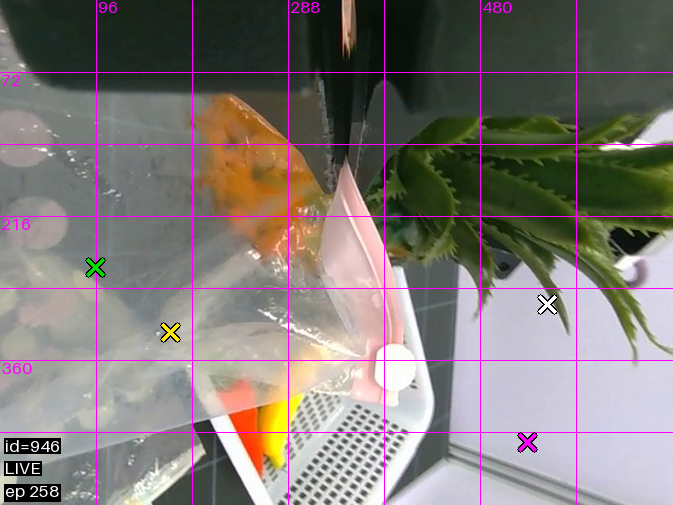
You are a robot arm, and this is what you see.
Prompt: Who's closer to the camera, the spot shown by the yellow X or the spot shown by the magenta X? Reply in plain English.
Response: Closer: the spot shown by the yellow X

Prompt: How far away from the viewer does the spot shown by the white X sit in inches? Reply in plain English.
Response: Close to 32.8 inches.

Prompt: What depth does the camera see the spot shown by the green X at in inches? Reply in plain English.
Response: Roughly 13.3 inches.

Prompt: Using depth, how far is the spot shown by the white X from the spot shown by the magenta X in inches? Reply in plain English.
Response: It's about 10.0 inches.

